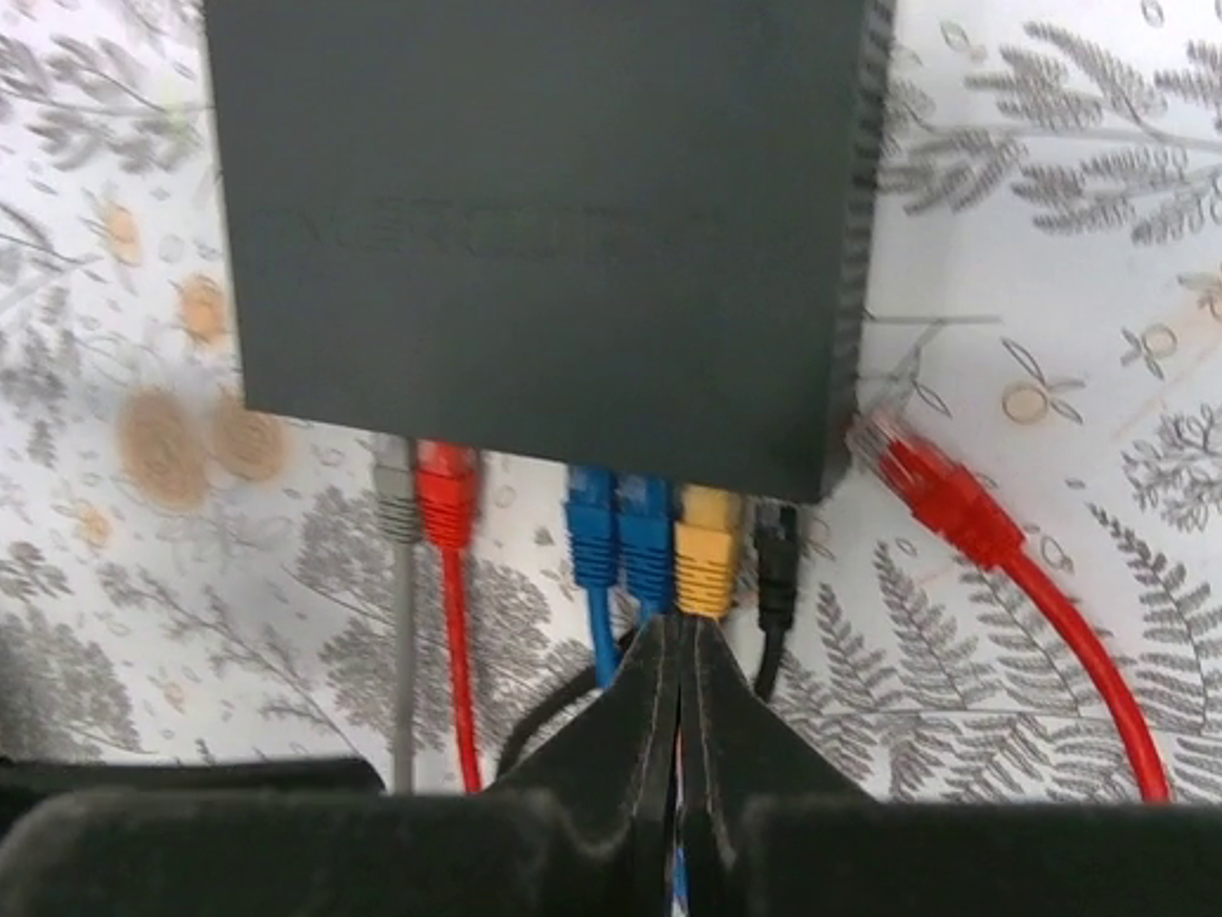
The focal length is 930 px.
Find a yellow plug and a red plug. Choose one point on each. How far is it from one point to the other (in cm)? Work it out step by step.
Yellow plug: at (707, 532), depth ~ 21.1 cm
Red plug: at (939, 490), depth ~ 19.5 cm
Difference in the image plane ~ 4.9 cm
Depth difference = 21.1 - 19.5 = 1.6 cm
Total distance = sqrt(difference in the image plane**2 + depth difference**2) = sqrt(4.9**2 + 1.6**2) = 5.2 cm
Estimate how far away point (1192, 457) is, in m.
0.184
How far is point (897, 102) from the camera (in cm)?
18.5
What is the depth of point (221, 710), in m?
0.328
